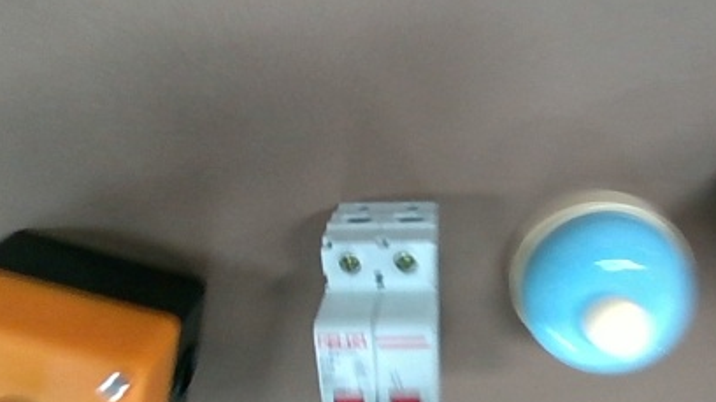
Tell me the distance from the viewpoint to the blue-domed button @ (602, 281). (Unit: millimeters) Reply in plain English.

Seen from the camera, the blue-domed button @ (602, 281) lies at a depth of 220 mm.

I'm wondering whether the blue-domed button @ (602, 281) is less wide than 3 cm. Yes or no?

No

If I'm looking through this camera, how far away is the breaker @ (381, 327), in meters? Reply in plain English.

From the viewpoint of this photo, the breaker @ (381, 327) is 0.201 m away.

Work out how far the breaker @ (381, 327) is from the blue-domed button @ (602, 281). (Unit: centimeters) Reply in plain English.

A straight line from the breaker @ (381, 327) to the blue-domed button @ (602, 281) would be 7.4 cm long.

